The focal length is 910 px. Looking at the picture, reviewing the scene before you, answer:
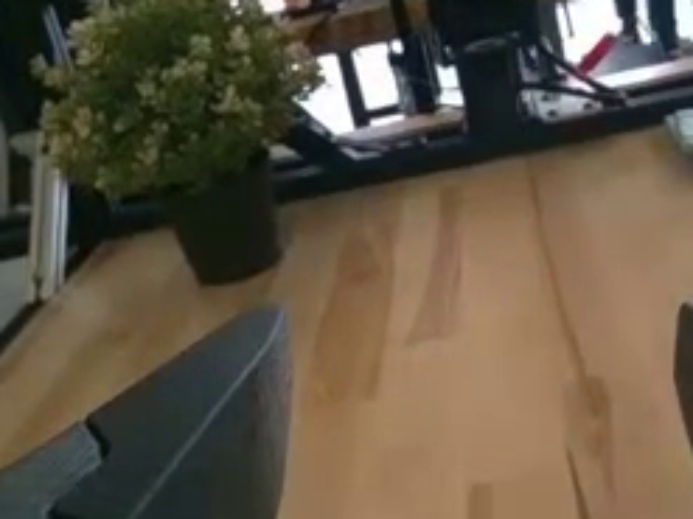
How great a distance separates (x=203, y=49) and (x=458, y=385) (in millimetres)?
264

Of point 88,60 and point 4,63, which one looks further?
point 4,63

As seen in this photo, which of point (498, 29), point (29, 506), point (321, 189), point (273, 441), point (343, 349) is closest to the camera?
point (29, 506)

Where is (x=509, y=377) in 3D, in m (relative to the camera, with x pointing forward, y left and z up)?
(0.450, -0.081, -0.057)

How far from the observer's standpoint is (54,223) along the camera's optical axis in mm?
766

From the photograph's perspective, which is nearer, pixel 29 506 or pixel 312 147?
pixel 29 506

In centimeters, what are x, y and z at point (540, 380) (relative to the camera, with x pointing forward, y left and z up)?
(44.3, -9.5, -5.8)

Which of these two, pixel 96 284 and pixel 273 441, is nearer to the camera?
pixel 273 441

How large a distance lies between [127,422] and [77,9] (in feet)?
2.40

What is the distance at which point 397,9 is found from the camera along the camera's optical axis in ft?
5.67

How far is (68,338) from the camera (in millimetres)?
644

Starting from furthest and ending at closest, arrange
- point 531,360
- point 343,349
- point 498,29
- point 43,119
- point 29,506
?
1. point 498,29
2. point 43,119
3. point 343,349
4. point 531,360
5. point 29,506

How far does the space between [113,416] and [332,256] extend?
1.907 feet

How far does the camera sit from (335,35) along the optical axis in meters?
1.78

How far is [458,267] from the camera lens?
1.908 ft

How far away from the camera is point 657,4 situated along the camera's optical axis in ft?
1.83

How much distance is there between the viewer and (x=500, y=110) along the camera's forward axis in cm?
74.5

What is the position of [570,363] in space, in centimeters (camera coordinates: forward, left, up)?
(44.8, -11.1, -5.1)

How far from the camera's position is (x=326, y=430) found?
45.4cm

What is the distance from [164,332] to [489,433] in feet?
0.89

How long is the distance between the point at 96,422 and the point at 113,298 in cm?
63.7

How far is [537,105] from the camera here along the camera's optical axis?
0.76 m

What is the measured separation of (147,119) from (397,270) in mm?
185
